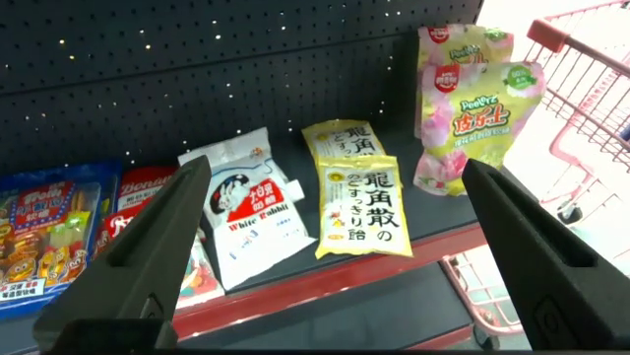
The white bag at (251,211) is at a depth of 460 mm.
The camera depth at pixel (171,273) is 93 mm.
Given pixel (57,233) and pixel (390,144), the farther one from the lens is pixel (390,144).
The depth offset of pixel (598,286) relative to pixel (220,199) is -389 mm.
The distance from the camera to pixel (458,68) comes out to 436 mm.
